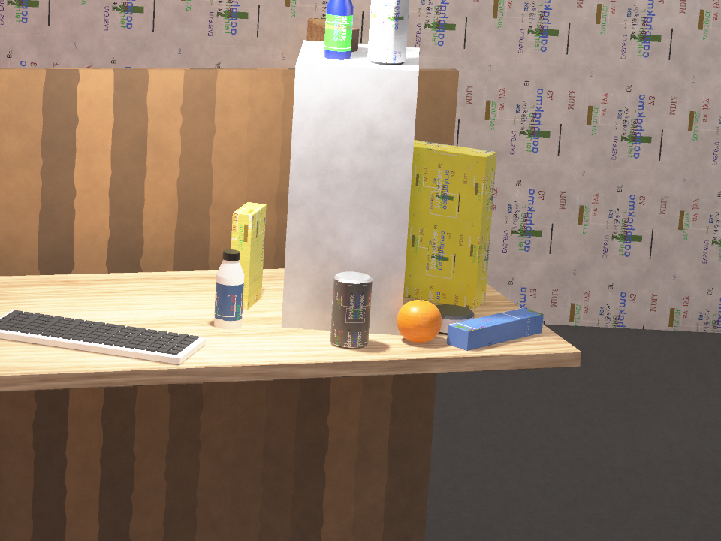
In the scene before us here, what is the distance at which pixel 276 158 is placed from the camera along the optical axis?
179.37 inches

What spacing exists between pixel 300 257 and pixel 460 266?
36.2 centimetres

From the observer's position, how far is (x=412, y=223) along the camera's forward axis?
4.320 m

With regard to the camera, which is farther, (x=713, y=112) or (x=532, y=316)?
(x=713, y=112)

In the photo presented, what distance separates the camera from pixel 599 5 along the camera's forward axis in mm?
6640

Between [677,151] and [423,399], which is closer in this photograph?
[423,399]

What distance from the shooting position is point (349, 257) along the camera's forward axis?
13.384 ft

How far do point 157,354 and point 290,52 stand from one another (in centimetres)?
287.6

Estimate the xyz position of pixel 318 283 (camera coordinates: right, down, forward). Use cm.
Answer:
(-7.4, 2.3, 409.3)

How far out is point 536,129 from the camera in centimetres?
672.6

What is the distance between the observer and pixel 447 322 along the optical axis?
13.529 ft

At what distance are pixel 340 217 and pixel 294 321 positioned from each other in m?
0.205

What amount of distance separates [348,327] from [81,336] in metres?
0.455

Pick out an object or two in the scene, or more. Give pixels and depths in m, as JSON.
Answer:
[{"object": "box", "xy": [449, 224], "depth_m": 4.291}, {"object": "keyboard", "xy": [99, 337], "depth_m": 3.929}]

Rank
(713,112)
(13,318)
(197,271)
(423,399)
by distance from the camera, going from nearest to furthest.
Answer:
(13,318)
(197,271)
(423,399)
(713,112)

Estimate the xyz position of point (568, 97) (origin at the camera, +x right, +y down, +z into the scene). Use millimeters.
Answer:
(598, -497, 6705)

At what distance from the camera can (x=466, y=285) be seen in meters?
4.304

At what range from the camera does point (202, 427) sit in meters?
4.655
